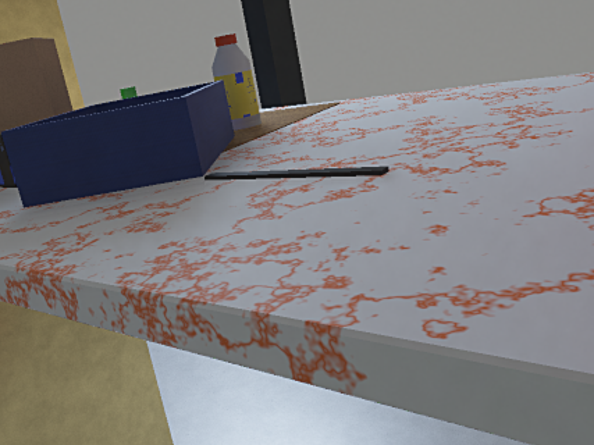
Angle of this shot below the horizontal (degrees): 17°
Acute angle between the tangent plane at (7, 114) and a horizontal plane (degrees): 90°
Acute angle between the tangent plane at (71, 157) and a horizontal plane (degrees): 90°
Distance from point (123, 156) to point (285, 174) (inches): 6 inches
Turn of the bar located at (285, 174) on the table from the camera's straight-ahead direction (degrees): 53°
